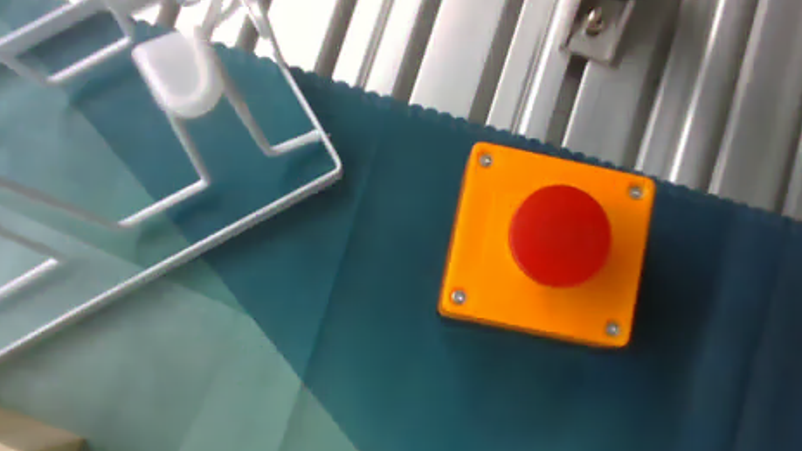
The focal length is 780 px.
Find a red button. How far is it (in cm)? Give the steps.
Position in the image: (559, 223)
Opposite edges: (524, 201), (595, 272)
Size in the image = sqrt((595 - 524)**2 + (272 - 201)**2) = 100 px
Physical size ~ 3.8 cm
Distance from the camera = focal length * physical size / size in the image = 780 * 3.8 / 100 = 29.6 cm
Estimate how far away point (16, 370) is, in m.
0.353
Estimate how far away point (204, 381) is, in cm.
36.0
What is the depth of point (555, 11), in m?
0.392
